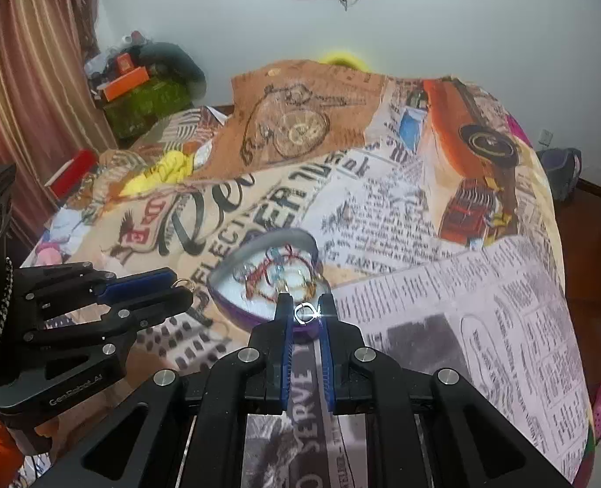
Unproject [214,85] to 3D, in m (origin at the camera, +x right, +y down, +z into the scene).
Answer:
(-0.554, -1.014, 1.456)

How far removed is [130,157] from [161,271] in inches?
37.30

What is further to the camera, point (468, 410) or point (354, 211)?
point (354, 211)

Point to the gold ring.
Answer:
[183,282]

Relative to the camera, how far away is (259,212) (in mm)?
303

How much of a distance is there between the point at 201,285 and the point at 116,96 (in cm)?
151.5

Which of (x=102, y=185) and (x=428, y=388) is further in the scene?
(x=102, y=185)

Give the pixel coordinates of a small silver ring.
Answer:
(307,312)

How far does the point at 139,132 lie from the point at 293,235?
5.258 feet

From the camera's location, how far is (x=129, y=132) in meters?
1.354

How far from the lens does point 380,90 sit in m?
0.617

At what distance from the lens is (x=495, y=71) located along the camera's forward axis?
0.867m

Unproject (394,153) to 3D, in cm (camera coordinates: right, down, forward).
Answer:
(14.7, -14.1, 38.9)

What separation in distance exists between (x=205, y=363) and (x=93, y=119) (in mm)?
1903

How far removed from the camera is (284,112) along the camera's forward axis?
1.838 ft

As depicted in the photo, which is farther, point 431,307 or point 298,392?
point 431,307

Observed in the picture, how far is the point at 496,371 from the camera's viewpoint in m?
0.149

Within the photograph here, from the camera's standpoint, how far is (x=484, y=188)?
1.265 feet

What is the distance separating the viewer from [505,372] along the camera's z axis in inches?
5.77
